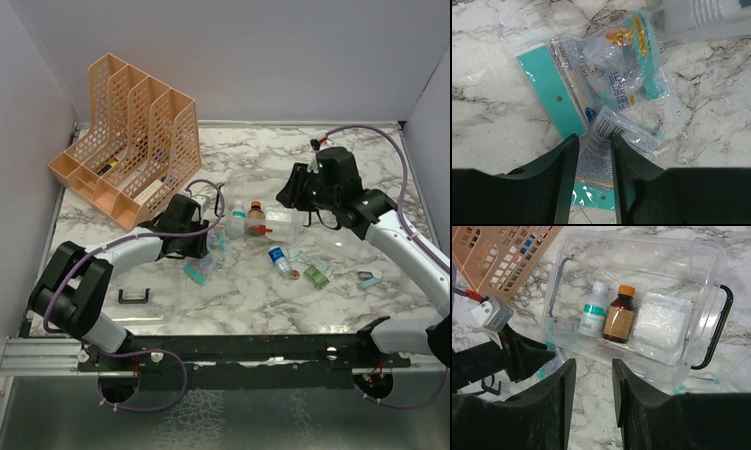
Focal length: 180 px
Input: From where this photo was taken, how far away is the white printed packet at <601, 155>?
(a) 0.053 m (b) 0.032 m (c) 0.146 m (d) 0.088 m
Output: c
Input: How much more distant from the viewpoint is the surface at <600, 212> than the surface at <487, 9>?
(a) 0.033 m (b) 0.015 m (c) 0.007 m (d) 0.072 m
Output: d
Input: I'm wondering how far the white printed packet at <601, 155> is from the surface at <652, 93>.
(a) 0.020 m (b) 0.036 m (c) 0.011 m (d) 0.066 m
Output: d
